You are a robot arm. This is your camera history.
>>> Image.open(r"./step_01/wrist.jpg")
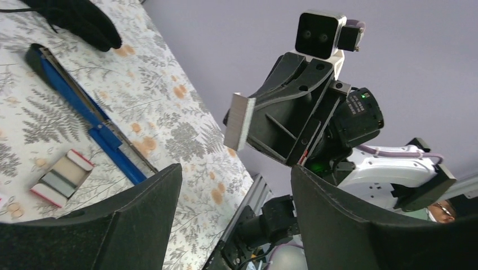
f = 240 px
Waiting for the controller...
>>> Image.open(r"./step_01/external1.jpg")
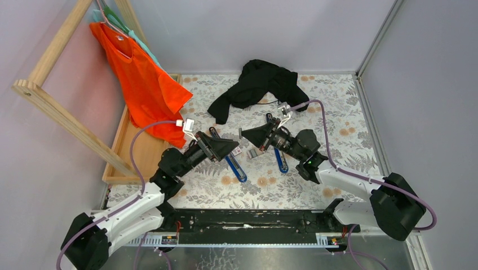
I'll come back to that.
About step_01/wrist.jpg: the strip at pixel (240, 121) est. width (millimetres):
15
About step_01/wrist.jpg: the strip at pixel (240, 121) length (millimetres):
35
